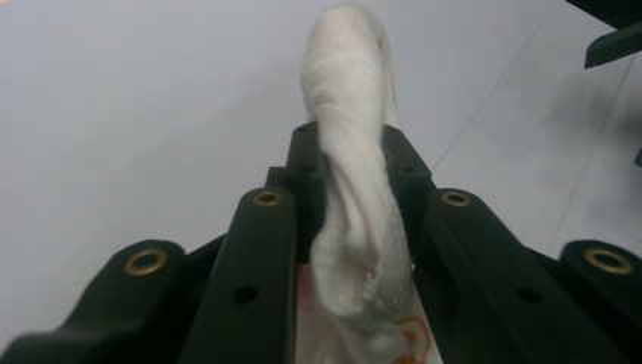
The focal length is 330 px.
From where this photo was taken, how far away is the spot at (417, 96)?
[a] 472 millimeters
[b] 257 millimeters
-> b
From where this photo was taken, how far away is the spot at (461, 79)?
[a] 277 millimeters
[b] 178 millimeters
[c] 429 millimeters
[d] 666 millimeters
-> a
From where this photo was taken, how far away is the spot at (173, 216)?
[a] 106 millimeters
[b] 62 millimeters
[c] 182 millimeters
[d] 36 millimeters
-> c
